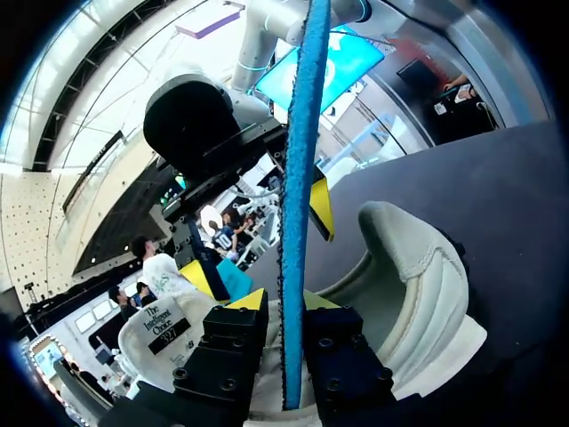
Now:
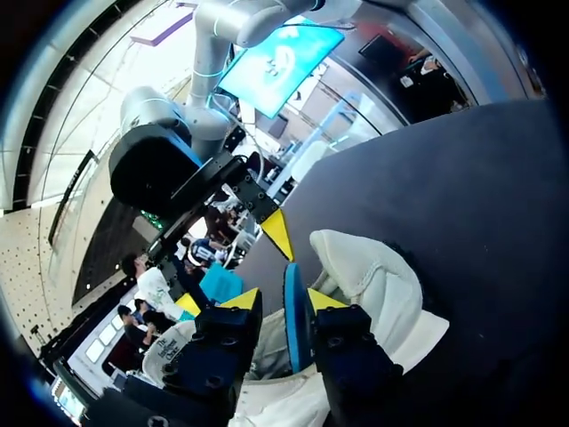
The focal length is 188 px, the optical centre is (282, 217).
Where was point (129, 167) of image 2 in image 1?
[168, 109]
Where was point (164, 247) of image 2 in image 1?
[182, 207]
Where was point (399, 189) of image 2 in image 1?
[432, 199]
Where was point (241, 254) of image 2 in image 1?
[252, 259]
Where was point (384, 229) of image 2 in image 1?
hidden
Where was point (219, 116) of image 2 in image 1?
[260, 104]
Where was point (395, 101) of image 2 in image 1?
[427, 127]
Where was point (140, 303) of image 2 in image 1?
[141, 287]
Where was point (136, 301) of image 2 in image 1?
[138, 284]
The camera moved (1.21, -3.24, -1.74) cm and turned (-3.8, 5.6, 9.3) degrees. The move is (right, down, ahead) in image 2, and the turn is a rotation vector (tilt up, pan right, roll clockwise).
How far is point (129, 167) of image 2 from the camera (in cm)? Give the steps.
Same point in image 1: (168, 109)
Lens distortion: too large to triangulate
Estimated depth: about 10.0 cm
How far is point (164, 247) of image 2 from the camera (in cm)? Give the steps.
Same point in image 1: (182, 207)
Lens distortion: too large to triangulate
Estimated depth: about 15.6 cm
